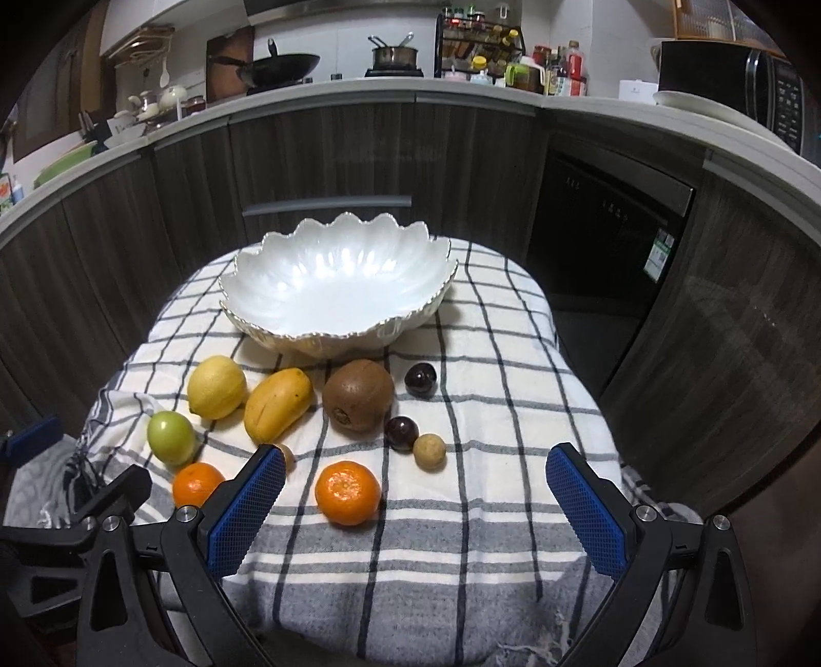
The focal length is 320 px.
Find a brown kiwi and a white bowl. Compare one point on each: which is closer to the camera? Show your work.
Brown kiwi: at (357, 397), depth ≈ 23.9 cm
White bowl: at (320, 290), depth ≈ 40.8 cm
Depths: 23.9 < 40.8
Answer: brown kiwi
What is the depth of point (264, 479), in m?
0.091
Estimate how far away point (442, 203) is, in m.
0.922
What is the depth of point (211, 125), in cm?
65.8
